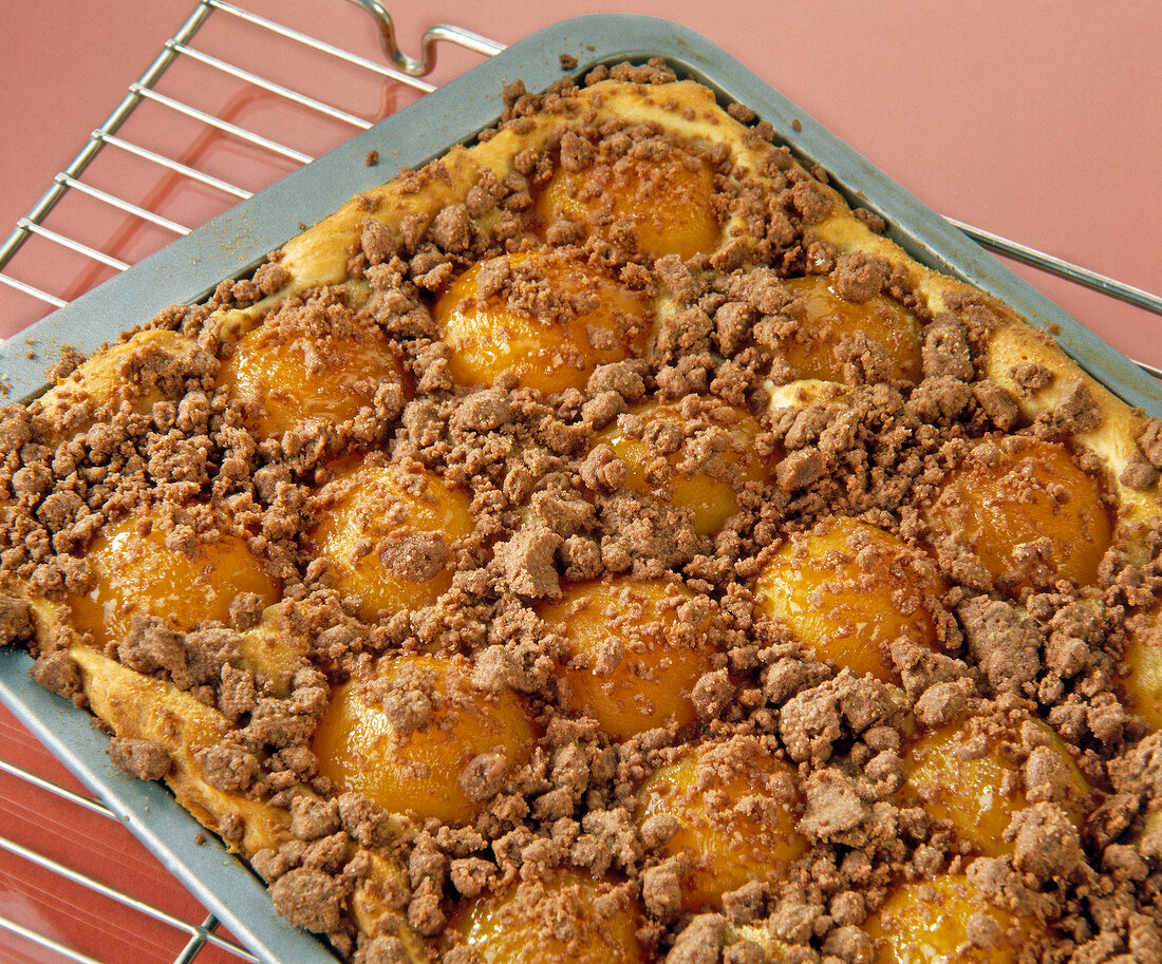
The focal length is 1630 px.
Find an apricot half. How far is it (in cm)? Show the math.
Location: (423, 738)
Edges: (316, 733), (532, 742)
Apparent size = √((532 - 316)² + (742 - 733)²) = 216 px
Actual size ≈ 5.1 cm
Distance = focal length · actual size / apparent size = 1630 · 5.1 / 216 = 38.5 cm
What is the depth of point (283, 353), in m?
0.437
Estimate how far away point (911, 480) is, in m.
0.433
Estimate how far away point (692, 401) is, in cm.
43.3
